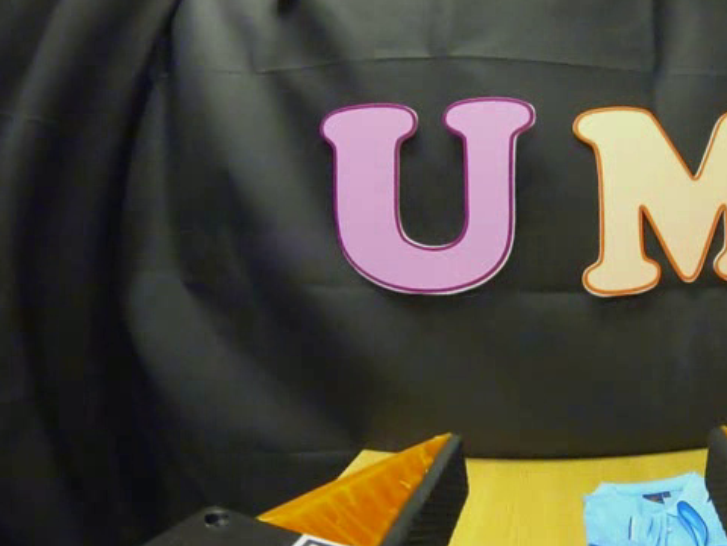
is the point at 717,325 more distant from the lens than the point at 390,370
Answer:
No.
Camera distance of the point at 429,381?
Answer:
73.0 cm.
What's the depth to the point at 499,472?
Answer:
67.5 cm.
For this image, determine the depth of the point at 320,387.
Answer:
79.8 cm.
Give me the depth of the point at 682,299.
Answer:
56.9 cm.
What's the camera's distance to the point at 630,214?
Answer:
58.0 cm.
